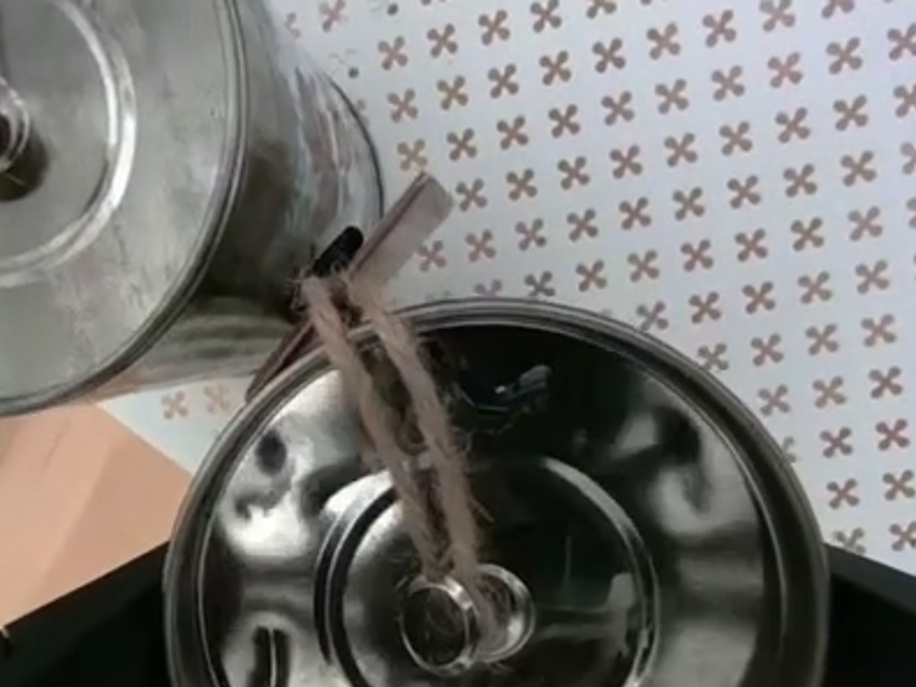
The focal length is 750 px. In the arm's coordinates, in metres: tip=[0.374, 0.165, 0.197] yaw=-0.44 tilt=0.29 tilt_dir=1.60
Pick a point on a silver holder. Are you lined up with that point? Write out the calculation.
Silver holder: pixel (491, 577)
Where the gripper would land: (469, 554)
Error right in the picture ≈ 0.004 m
Error up in the picture ≈ 0.006 m, after correcting for the viewing angle (in raw pixels, the point is below the landing spot)
Picture right, in the arm's axes = (cos(yaw), sin(yaw)) = (cos(-0.44), sin(-0.44)) = (0.905, -0.426)
Picture up, in the arm's axes = (-sin(yaw), cos(yaw)) = (0.426, 0.905)
Move = error right * picture right + error up * picture up = 0.004 * (0.905, -0.426) + 0.006 * (0.426, 0.905) = (0.006, 0.004) m
Target = tip + move = (0.374, 0.165) + (0.006, 0.004) = (0.380, 0.169) m
Length of the move = sqrt(0.006^2 + 0.004^2) = 0.007 m
Lined up (within 0.02 m)? 0.007 < 0.02, so yes
